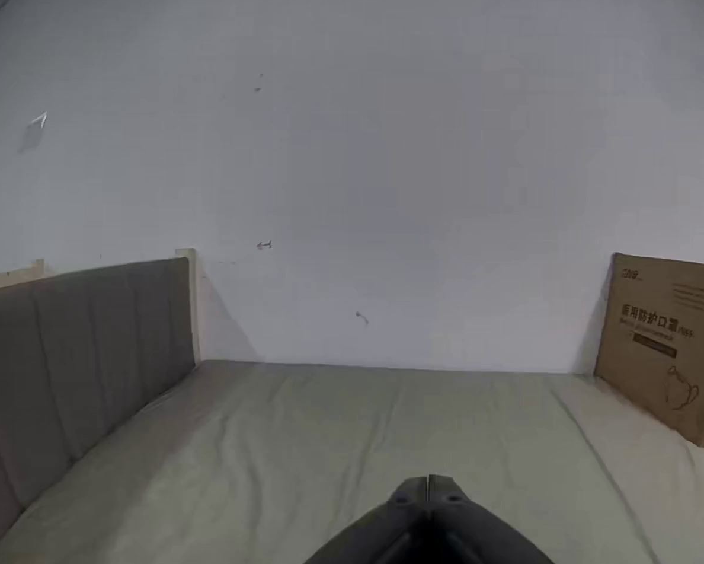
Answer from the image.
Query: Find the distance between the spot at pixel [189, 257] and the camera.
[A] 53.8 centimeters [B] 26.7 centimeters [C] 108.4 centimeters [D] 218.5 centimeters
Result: [C]
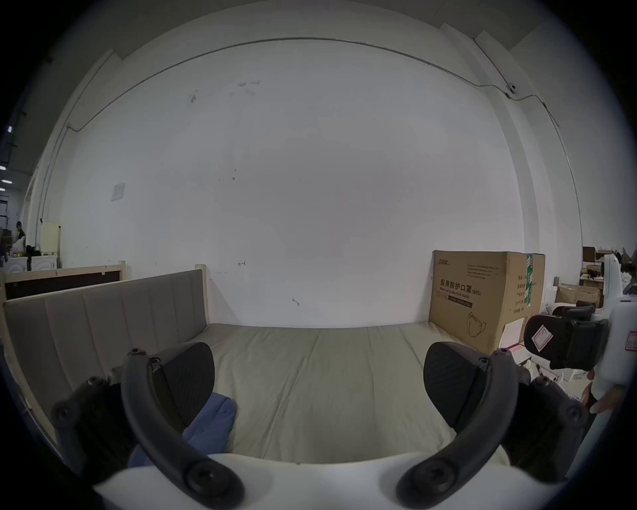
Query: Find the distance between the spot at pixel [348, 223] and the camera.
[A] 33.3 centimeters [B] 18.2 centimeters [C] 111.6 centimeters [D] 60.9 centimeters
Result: [C]
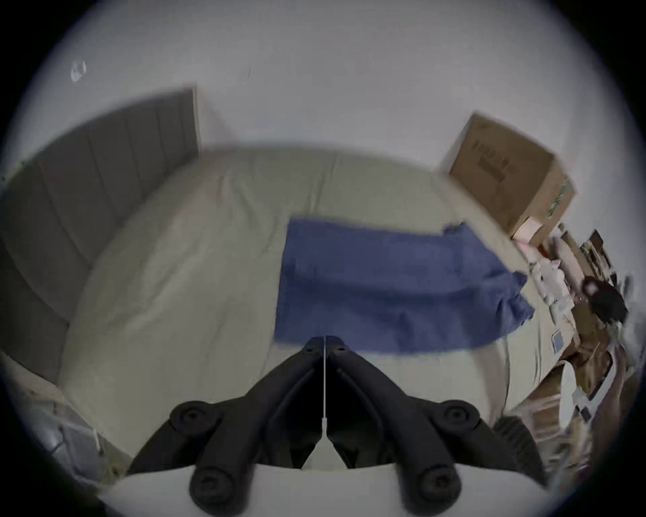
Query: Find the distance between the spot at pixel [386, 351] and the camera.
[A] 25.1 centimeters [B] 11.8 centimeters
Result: [A]
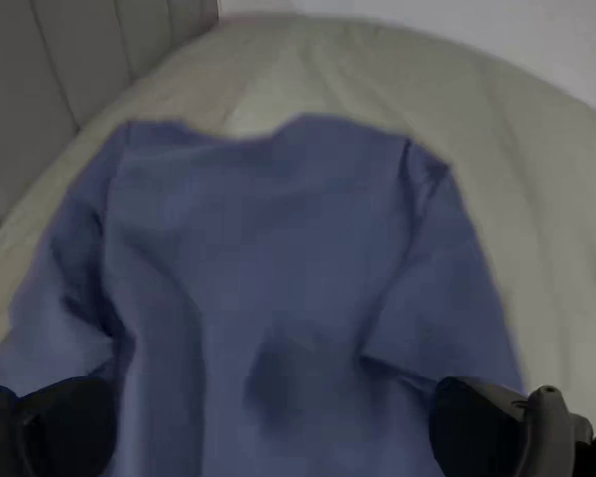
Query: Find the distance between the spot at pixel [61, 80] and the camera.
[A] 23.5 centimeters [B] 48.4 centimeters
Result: [A]
